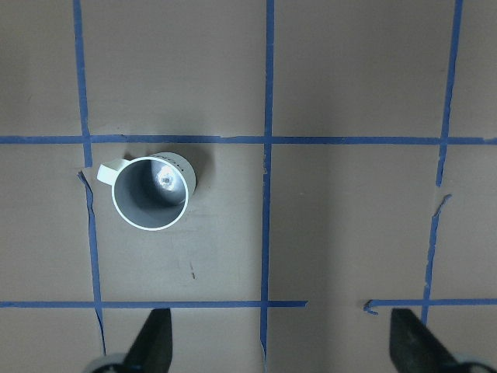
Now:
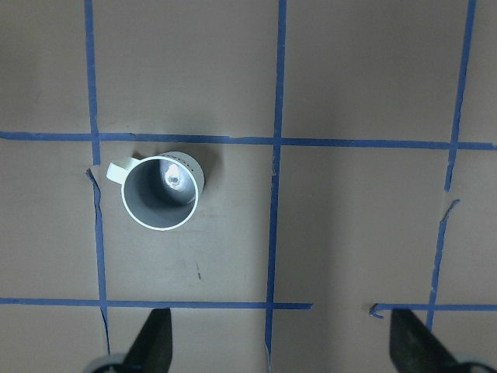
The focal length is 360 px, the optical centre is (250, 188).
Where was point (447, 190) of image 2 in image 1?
[439, 185]
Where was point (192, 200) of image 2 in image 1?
[184, 200]
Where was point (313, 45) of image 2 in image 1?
[301, 43]
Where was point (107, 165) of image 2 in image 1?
[98, 166]
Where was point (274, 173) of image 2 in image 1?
[266, 172]
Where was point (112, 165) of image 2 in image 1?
[102, 166]
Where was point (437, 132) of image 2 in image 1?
[427, 128]
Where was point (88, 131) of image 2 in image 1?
[80, 133]
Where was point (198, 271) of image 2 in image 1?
[192, 271]
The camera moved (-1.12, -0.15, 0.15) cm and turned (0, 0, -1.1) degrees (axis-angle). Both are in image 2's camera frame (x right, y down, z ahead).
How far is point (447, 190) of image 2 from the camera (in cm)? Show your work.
In image 1: (439, 185)
Lens distortion: small
With the camera's turn undone = (439, 185) rotated by (0, 0, 1.1) degrees = (439, 189)
Parallax in x = 439 − 447 = -8 px, too small to triangulate
Depth by eye ≈ 50.1 cm
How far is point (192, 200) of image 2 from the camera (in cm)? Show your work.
In image 1: (184, 200)
Lens distortion: small
With the camera's turn undone = (184, 200) rotated by (0, 0, 1.1) degrees = (184, 199)
Parallax in x = 184 − 192 = -8 px, too small to triangulate
Depth by eye ≈ 49.0 cm
